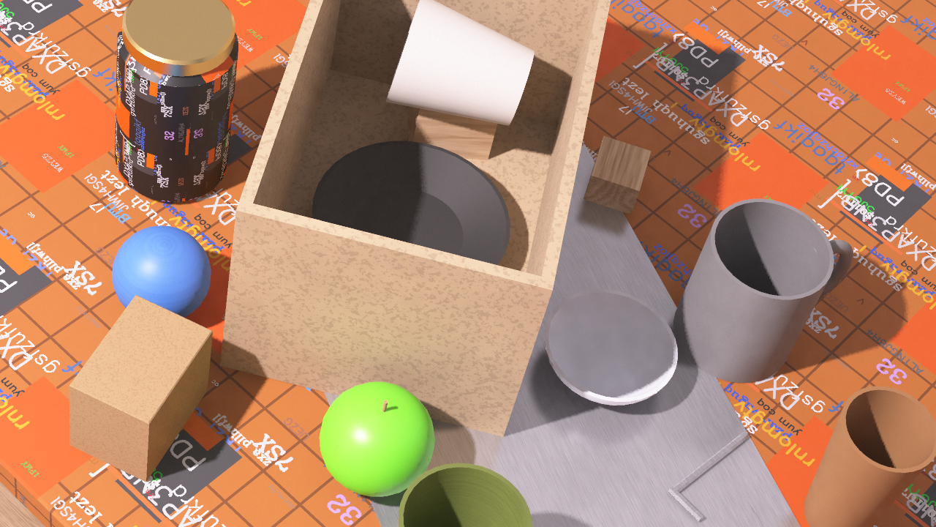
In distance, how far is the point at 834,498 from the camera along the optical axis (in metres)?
1.22

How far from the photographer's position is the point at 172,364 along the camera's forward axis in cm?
116.9

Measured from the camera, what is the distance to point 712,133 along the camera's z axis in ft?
4.83

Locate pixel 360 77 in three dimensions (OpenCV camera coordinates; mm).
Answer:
(-84, -145, 1440)

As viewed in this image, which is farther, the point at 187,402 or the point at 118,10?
the point at 118,10

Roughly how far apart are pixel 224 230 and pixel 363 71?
0.19m

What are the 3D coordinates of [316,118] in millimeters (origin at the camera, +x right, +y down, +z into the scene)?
(-115, -111, 1407)

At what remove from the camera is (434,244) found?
4.400 feet

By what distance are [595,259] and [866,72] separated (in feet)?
1.10

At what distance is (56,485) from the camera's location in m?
1.19

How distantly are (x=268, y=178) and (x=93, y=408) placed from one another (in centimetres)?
18.2

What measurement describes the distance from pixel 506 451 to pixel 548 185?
0.674ft

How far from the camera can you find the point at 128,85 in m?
1.25

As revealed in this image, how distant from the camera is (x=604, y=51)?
1.51 m

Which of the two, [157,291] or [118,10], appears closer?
[157,291]

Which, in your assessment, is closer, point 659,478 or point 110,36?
point 659,478

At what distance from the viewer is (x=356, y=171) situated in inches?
53.40
